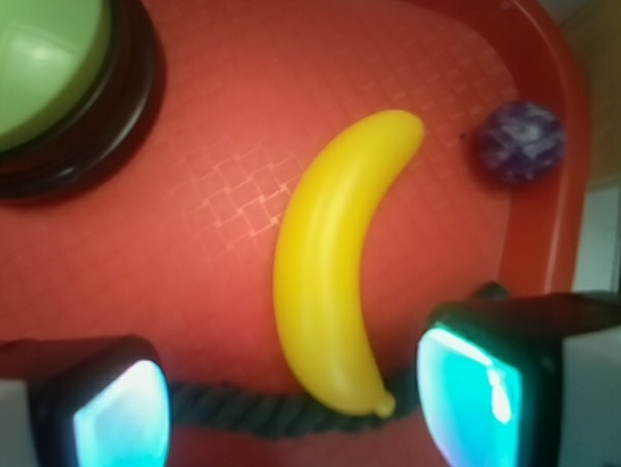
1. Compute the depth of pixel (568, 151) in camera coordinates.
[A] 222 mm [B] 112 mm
B
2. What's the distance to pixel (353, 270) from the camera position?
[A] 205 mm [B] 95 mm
B
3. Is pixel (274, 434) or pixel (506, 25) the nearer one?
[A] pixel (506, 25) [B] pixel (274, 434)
B
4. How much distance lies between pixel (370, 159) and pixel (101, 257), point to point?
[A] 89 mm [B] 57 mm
A
